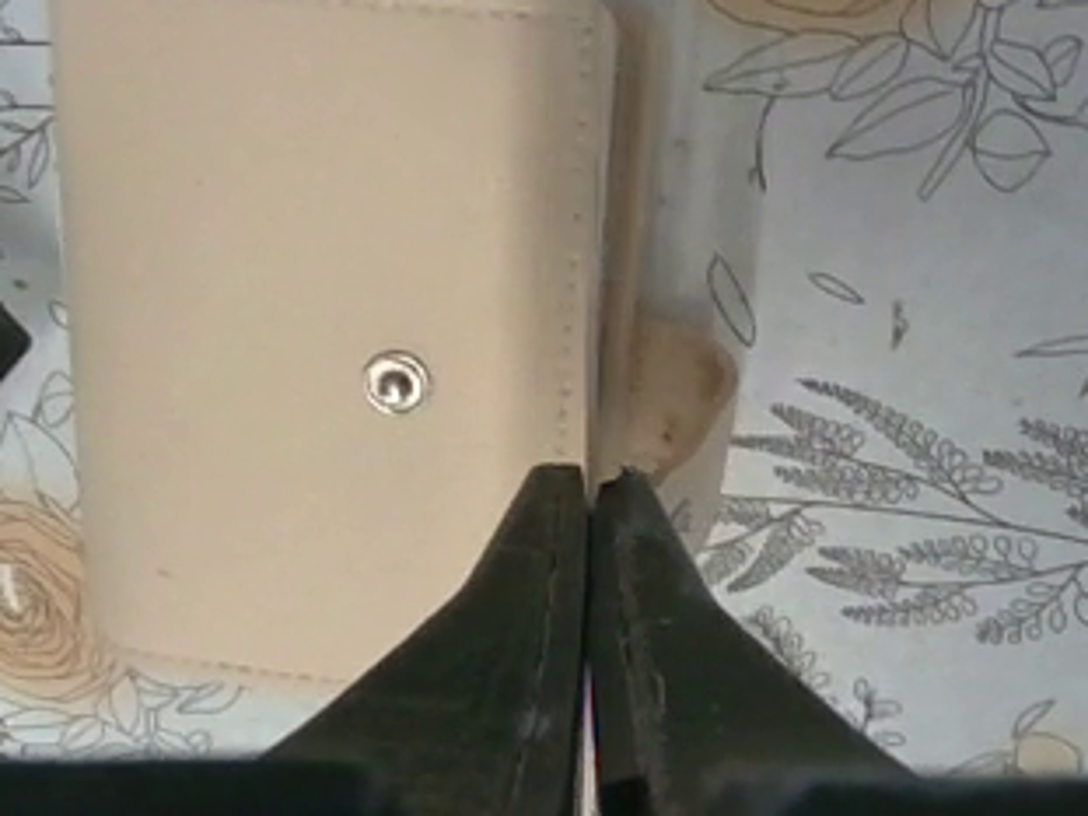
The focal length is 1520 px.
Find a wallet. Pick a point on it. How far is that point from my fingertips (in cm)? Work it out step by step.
Where the fingertips would meet: at (594, 501), depth ≈ 14.9 cm
Wallet: at (355, 141), depth ≈ 18.6 cm
Ahead = object depth − fingertip depth = 18.6 − 14.9 = 3.7 cm
Right of the fingertips ≈ -3.0 cm
Down from the fingertips ≈ -4.0 cm
Total distance = √(ahead² + right² + down²) = √(3.7² + (-3.0)² + (-4.0)²) = 6.2 cm
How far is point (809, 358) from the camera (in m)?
0.199
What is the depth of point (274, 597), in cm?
21.4
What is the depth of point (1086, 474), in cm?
19.6
